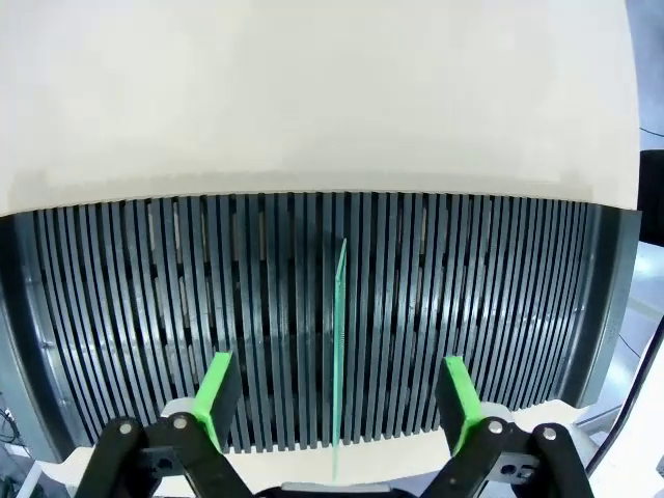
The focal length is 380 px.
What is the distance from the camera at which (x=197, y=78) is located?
0.638ft

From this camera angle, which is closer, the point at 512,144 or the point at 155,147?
the point at 155,147

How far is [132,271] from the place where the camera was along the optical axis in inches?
7.57

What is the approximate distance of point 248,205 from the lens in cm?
20.0

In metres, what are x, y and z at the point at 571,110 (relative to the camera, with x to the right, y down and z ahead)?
(0.194, -0.120, 0.240)

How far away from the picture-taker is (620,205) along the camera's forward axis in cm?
27.2

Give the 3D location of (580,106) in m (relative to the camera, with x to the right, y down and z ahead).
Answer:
(0.206, -0.126, 0.241)

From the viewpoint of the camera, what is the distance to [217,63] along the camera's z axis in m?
0.194

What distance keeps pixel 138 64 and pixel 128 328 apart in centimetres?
16.2

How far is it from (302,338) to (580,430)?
671 mm

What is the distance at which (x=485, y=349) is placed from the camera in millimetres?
249

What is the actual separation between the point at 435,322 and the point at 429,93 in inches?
5.92

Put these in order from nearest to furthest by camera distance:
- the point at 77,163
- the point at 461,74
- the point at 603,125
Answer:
the point at 77,163, the point at 461,74, the point at 603,125

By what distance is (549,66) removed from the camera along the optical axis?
22.8 centimetres

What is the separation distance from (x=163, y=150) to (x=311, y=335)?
0.474ft

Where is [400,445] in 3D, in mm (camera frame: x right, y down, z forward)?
(59, 160, 287)

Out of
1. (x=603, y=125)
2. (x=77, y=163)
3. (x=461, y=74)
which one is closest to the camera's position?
(x=77, y=163)

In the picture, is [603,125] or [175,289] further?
[603,125]

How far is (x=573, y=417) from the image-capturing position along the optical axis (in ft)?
1.098

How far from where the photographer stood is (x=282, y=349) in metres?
0.223

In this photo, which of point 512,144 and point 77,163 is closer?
point 77,163

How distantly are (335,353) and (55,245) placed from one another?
18.6 centimetres

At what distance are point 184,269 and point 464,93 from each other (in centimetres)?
21.1
